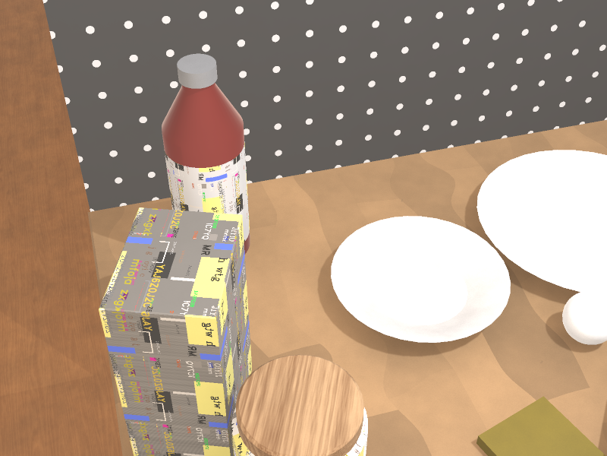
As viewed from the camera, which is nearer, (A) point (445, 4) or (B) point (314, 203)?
(B) point (314, 203)

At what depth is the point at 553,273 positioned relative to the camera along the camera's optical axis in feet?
2.306

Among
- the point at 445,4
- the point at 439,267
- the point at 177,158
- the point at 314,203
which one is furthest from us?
the point at 445,4

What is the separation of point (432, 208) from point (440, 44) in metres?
0.403

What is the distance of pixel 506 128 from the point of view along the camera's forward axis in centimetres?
124.8

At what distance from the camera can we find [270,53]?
104.8 cm

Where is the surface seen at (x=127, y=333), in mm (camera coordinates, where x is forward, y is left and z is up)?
(486, 104, -62)

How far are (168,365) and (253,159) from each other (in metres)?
0.673

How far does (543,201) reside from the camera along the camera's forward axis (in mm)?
790

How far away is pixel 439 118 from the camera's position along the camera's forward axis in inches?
47.12

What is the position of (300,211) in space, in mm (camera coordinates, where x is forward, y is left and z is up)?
(785, 3, 16)

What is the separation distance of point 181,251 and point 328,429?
14.0 centimetres

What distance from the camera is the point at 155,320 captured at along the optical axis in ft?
1.558

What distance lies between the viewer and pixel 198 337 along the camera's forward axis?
0.481 m

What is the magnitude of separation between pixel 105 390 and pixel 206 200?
862 mm

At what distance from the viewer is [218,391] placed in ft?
1.684

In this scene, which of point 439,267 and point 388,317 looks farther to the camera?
point 439,267
